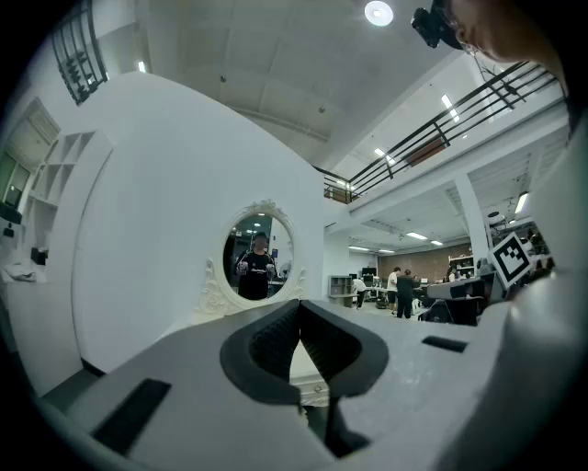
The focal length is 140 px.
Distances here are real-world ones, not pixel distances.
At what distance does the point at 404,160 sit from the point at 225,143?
128.88 inches

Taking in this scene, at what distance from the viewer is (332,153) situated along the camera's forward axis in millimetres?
4354

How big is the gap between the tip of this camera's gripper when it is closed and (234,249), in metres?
0.82

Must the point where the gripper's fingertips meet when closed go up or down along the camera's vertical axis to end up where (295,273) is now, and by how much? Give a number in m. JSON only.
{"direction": "down", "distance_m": 0.210}

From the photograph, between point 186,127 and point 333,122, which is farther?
point 333,122

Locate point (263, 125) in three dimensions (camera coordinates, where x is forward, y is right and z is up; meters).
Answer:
(3.990, -1.107, 3.688)

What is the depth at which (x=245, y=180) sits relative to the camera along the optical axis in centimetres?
89.6

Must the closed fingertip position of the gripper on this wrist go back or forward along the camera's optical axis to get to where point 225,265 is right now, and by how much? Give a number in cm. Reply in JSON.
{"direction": "forward", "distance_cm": 66.4}

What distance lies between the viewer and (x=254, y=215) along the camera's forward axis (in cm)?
89.8

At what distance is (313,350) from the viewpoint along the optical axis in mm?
82

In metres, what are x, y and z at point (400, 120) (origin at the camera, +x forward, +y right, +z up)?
(2.956, 3.240, 3.515)

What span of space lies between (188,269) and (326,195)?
3301 mm

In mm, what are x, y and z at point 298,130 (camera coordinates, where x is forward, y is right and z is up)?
(4120, 87, 3536)

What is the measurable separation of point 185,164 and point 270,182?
62.4 centimetres

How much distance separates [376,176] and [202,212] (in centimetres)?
338.8

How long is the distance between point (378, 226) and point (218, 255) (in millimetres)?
4077

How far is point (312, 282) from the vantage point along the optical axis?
37.82 inches

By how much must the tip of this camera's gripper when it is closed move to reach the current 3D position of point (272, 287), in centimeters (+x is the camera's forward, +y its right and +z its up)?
(75.5, -15.9, -30.1)

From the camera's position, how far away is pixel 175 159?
71.9 centimetres

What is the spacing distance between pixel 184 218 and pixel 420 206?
3.64 m

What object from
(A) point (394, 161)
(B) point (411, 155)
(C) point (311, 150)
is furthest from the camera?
(C) point (311, 150)

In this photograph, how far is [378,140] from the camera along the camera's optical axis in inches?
158.07

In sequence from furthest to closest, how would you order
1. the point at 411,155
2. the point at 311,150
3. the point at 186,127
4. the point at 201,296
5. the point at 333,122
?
1. the point at 311,150
2. the point at 333,122
3. the point at 411,155
4. the point at 186,127
5. the point at 201,296

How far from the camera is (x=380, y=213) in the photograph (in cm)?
277.9

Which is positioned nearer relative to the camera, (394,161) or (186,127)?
(186,127)

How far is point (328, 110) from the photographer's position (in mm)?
3325

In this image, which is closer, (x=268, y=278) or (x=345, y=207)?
(x=268, y=278)
